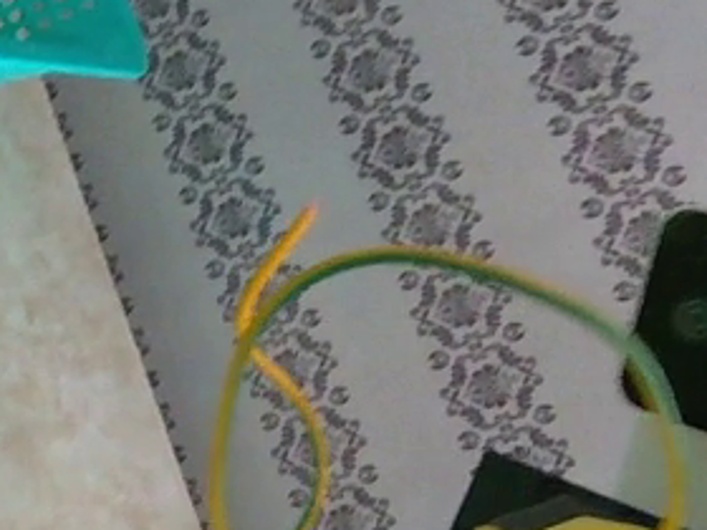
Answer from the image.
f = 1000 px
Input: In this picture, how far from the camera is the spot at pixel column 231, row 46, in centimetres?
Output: Estimated at 73.9 centimetres.
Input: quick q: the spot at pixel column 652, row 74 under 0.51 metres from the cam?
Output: no
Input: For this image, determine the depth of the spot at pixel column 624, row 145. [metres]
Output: 0.671 metres from the camera.
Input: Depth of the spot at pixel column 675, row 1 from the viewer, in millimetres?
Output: Estimated at 665 millimetres.
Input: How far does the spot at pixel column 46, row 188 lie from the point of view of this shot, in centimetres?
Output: Maybe 63.1 centimetres.
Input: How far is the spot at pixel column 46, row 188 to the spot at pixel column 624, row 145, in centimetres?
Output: The distance is about 37.9 centimetres.
